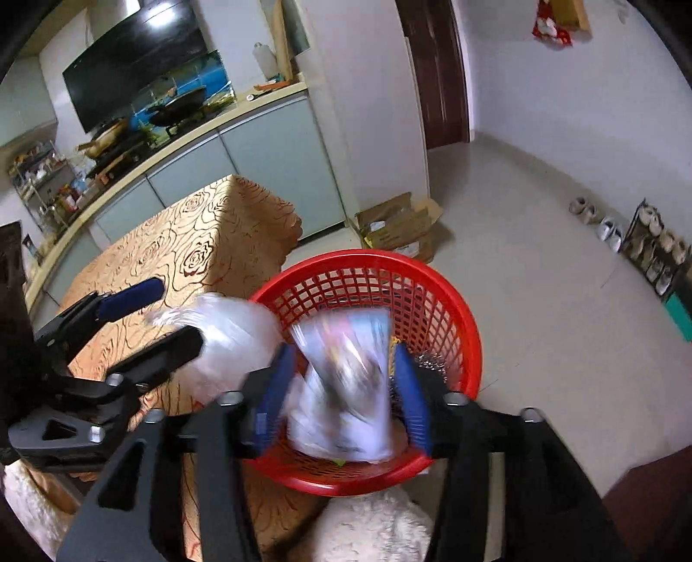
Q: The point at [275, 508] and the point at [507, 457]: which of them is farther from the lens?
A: The point at [275, 508]
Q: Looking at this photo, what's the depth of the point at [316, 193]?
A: 118.2cm
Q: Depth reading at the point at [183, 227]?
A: 39.5cm
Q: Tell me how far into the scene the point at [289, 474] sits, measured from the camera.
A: 13.4cm
